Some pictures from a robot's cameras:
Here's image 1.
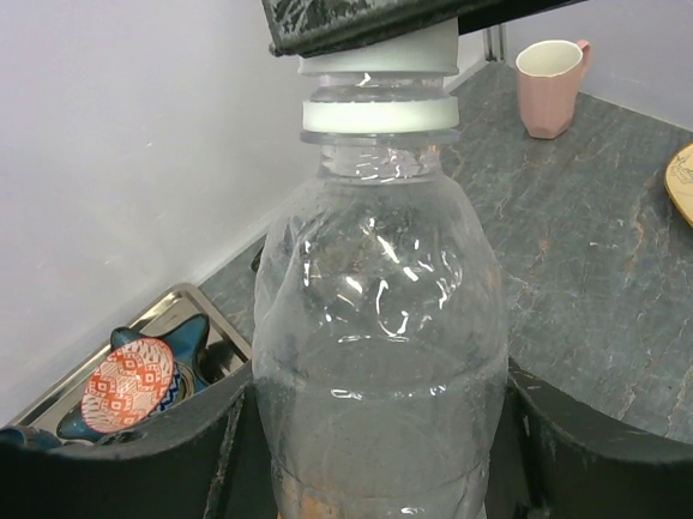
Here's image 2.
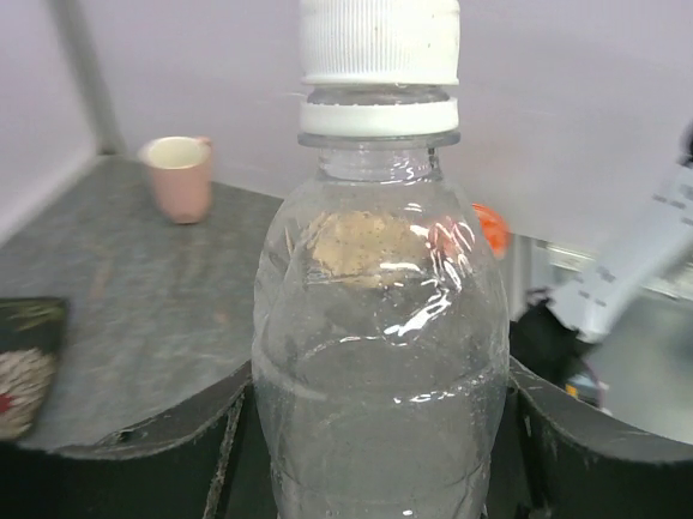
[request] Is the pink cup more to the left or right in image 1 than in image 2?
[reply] Right.
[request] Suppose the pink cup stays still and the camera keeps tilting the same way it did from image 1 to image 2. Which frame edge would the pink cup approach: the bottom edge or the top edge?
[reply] The bottom edge.
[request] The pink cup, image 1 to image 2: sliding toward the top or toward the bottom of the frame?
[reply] Toward the bottom.
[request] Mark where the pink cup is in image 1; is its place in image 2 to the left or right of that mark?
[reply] Left.
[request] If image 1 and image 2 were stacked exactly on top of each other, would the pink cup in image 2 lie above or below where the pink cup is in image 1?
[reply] Below.
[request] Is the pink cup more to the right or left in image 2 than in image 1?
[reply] Left.
